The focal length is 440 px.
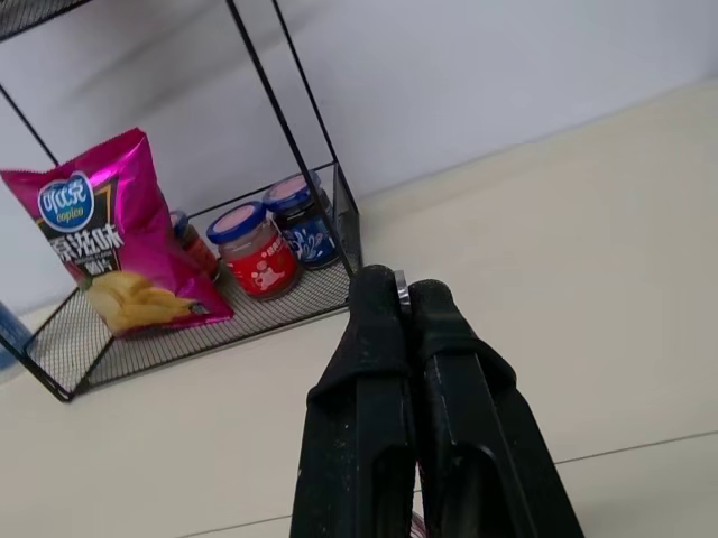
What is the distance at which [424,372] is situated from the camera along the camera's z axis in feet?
0.225

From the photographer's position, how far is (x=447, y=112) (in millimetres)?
519

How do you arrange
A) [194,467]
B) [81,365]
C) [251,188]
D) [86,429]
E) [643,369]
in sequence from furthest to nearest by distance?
[251,188] > [81,365] > [86,429] > [194,467] > [643,369]

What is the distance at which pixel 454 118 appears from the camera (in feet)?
1.713

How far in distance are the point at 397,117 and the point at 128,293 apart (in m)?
0.346

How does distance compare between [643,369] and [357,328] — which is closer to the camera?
[357,328]

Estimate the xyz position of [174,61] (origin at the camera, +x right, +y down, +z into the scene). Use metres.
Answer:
(-0.200, -0.230, 0.485)

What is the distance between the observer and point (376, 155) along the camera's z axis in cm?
54.3

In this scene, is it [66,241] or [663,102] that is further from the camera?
[663,102]

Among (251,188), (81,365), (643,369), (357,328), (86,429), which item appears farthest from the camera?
(251,188)

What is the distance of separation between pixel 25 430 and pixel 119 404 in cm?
10.2

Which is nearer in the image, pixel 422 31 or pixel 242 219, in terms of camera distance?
pixel 242 219

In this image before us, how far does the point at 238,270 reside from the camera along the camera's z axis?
40.9 centimetres

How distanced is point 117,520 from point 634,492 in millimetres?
287

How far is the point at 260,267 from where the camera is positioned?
0.407 meters

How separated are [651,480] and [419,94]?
43.6 centimetres

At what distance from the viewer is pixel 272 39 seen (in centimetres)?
47.2

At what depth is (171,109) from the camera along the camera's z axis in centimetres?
51.2

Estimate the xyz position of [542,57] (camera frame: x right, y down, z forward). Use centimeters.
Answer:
(20.9, -23.5, 49.0)

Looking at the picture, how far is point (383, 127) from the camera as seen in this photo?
0.525 meters

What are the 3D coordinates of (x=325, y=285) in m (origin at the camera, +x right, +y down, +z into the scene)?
(-0.027, 0.016, 0.420)

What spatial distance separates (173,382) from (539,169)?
0.413m

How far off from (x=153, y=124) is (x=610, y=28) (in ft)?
1.729
